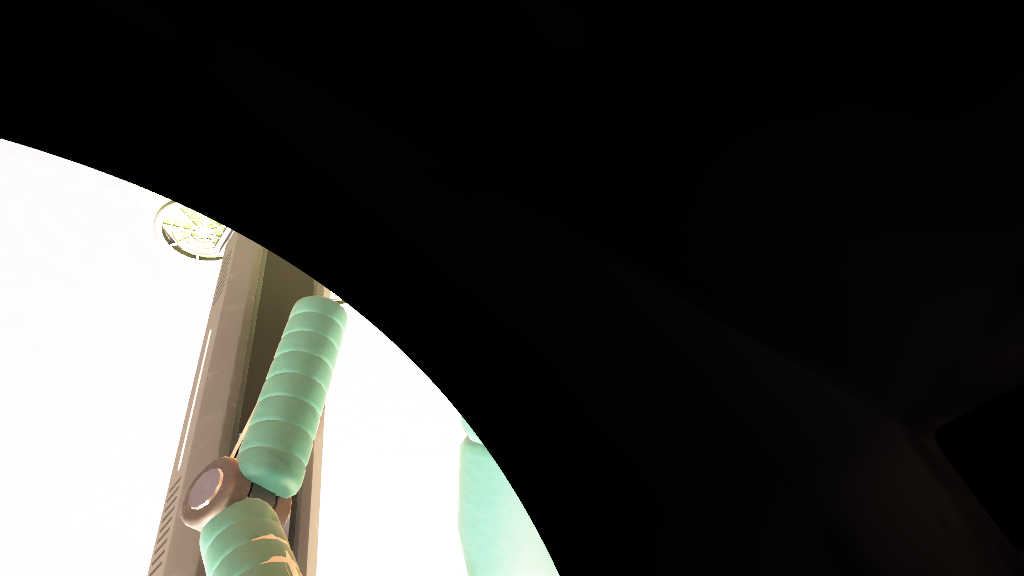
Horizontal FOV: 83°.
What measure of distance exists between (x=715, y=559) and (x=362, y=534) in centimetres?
270.9

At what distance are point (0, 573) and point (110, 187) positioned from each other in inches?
77.41

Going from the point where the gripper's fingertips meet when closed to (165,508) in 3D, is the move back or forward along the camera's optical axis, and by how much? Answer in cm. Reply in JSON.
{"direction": "forward", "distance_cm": 49.6}

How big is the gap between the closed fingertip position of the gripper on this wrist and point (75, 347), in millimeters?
1638

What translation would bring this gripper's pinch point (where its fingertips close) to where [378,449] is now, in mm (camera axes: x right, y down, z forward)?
(-455, 563, 1838)

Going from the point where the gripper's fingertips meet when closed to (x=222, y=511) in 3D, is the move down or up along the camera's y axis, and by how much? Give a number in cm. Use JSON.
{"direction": "down", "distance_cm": 5.5}

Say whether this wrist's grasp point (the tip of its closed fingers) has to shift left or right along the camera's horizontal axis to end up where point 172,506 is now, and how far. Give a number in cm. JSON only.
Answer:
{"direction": "left", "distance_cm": 35.7}

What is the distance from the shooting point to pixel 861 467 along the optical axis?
0.05 meters

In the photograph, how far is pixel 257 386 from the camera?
2.327 ft

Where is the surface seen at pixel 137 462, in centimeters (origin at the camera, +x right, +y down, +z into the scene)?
(-114.7, 53.5, 177.3)

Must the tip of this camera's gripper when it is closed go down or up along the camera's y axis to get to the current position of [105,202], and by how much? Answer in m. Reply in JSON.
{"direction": "up", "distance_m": 0.152}

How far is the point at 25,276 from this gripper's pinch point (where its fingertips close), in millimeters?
1487

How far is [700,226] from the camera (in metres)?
0.04

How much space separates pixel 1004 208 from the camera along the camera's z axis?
0.04 metres

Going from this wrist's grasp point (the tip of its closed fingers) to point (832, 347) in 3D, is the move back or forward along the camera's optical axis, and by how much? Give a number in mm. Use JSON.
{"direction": "back", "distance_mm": 76}

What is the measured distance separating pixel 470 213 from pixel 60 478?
228.7cm

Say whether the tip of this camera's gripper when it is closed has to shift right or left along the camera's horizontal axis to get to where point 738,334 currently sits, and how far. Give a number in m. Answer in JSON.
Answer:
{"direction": "right", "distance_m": 0.017}

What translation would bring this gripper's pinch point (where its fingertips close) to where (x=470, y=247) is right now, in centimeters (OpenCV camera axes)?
(-0.3, 1.2, -10.3)

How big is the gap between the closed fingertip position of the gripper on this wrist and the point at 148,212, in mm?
948

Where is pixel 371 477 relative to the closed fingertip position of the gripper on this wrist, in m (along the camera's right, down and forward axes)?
(-0.512, 0.702, 1.971)
